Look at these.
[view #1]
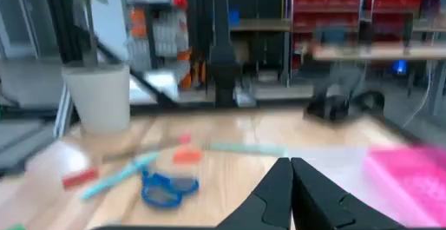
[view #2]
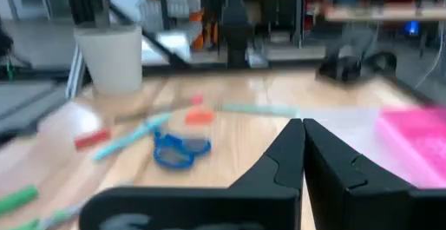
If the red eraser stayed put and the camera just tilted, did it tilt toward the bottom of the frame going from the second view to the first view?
no
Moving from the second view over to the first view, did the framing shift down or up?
up
